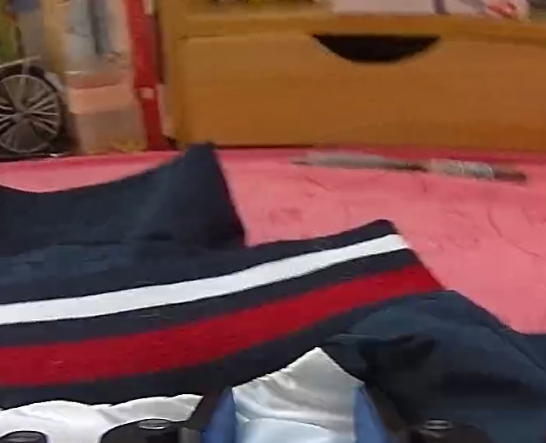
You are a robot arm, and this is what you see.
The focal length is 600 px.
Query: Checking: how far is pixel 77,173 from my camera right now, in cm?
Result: 37.4 cm
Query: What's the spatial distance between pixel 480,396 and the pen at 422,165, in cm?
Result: 22.8 cm
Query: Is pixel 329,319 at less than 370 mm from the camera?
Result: yes
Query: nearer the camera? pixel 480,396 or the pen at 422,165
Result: pixel 480,396
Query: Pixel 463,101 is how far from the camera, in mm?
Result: 338 mm
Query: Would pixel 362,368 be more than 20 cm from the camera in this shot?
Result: no
